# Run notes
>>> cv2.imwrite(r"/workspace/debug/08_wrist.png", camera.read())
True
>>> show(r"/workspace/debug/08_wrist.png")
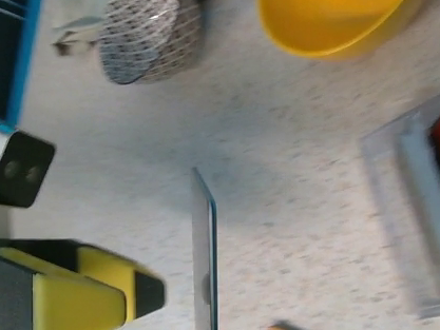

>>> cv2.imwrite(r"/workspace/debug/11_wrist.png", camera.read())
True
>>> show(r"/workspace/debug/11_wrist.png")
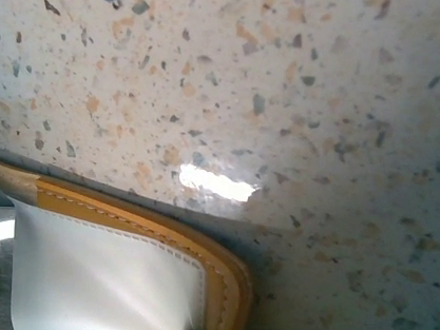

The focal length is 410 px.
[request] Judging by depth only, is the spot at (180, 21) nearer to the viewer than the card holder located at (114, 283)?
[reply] yes
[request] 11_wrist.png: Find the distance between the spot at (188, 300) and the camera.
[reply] It's roughly 83 millimetres from the lens.
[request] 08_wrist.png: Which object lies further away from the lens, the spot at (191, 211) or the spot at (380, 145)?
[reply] I think the spot at (191, 211).
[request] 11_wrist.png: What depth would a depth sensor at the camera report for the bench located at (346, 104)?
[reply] 62 millimetres, roughly.
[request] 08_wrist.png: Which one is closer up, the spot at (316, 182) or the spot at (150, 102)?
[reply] Going with the spot at (316, 182).
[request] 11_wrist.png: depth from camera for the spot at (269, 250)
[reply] 76 millimetres, roughly.
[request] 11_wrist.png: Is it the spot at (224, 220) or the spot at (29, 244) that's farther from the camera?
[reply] Looks like the spot at (29, 244).
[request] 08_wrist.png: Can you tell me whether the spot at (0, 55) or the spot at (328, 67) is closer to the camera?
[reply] It looks like the spot at (328, 67) is nearer.
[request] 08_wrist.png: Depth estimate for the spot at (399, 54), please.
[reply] Estimated at 283 millimetres.
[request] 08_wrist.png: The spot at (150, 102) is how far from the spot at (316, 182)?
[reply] Roughly 223 millimetres in a straight line.
